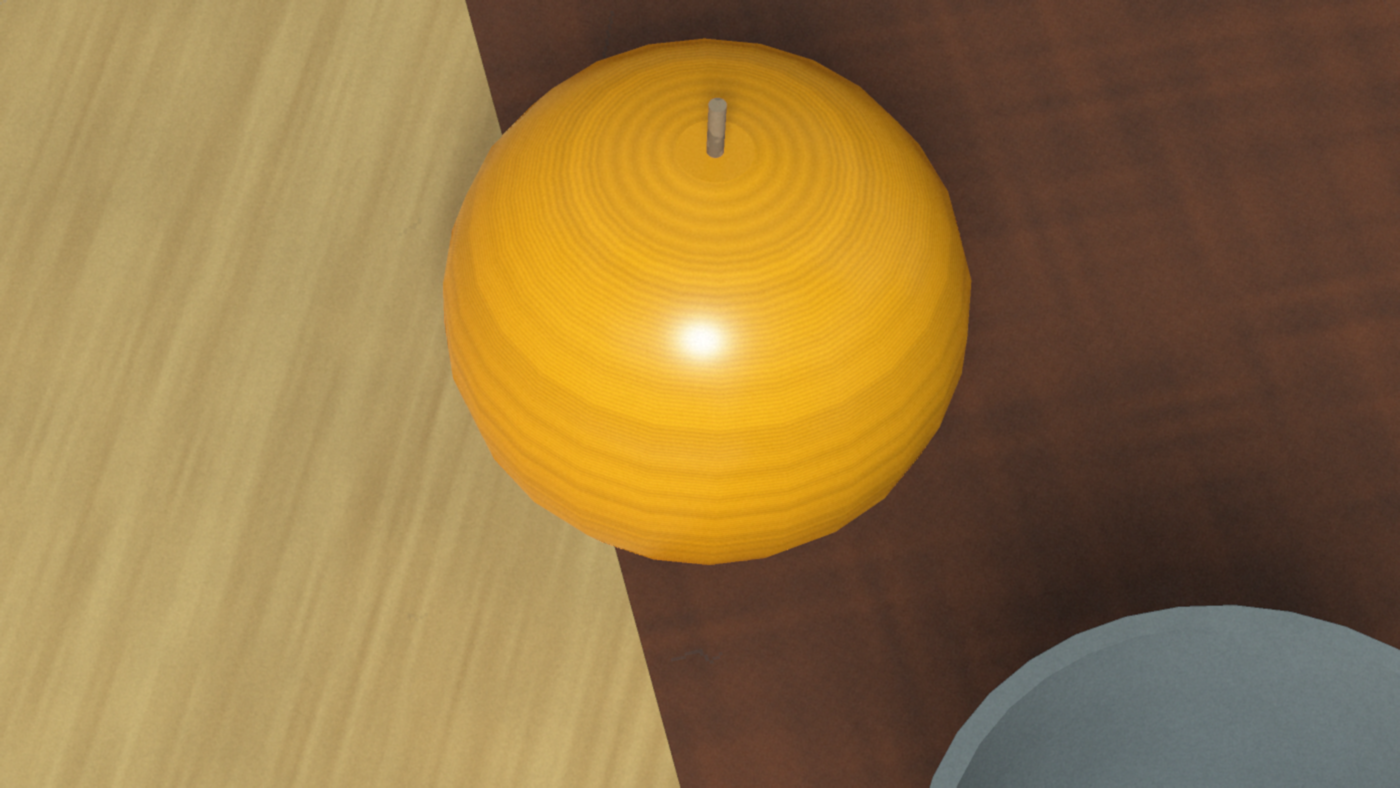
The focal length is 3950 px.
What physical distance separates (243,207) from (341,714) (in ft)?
0.32

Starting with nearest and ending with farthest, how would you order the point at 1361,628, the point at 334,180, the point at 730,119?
the point at 730,119
the point at 1361,628
the point at 334,180

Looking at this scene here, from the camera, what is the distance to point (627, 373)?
54.8cm

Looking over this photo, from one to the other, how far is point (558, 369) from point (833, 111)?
0.180 feet

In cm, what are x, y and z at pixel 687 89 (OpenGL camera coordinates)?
(-0.2, 4.3, -56.2)

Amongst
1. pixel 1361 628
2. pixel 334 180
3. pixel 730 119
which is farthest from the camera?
pixel 334 180

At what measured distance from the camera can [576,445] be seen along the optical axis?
0.56 metres

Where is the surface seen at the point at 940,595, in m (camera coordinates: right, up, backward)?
(0.036, -0.030, -0.598)

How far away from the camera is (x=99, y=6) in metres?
0.66

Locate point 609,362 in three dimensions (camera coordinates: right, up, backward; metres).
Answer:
(-0.013, 0.004, -0.548)

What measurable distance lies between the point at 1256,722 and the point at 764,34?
0.666 feet

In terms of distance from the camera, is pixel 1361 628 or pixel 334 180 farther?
pixel 334 180

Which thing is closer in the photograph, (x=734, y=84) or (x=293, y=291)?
(x=734, y=84)

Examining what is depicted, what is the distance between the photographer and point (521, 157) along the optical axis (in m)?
0.56

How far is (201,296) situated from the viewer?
626 millimetres

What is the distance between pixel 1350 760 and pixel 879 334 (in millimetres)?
99

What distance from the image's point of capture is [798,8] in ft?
2.18

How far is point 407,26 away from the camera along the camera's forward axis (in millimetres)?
659

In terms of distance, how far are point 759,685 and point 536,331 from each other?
70mm

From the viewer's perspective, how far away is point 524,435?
1.843 feet

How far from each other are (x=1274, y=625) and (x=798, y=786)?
0.12 meters

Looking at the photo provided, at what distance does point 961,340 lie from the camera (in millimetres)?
573

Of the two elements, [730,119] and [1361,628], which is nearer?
[730,119]
